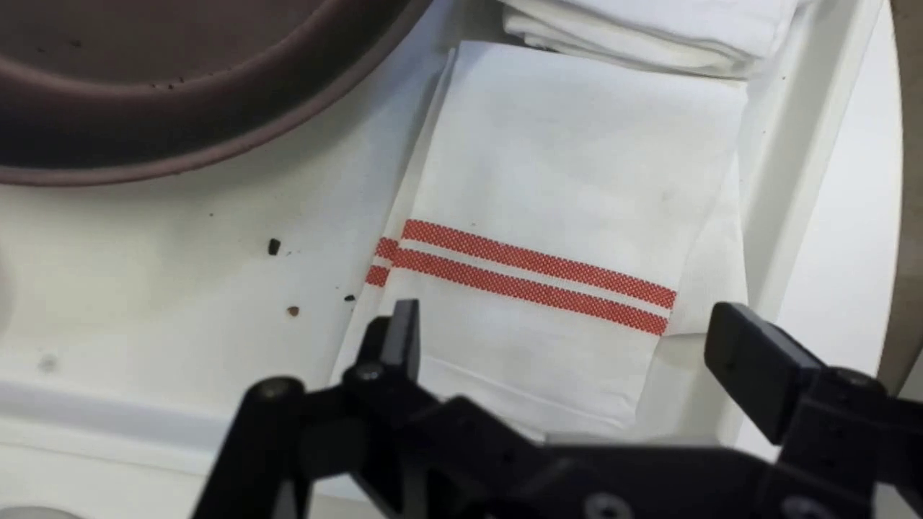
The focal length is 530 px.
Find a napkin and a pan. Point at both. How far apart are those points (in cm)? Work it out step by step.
Napkin: pixel (555, 195), depth ≈ 25.1 cm
Pan: pixel (166, 108), depth ≈ 23.1 cm
Gap in the image plane ≈ 17.7 cm
Depth gap = 25.1 - 23.1 = 2.0 cm
Total distance = sqrt(gap in the image plane^2 + depth gap^2) = sqrt(17.7^2 + 2.0^2) = 17.8 cm
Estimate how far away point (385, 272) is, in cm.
25.8
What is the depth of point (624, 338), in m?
0.259
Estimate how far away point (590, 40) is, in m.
0.243
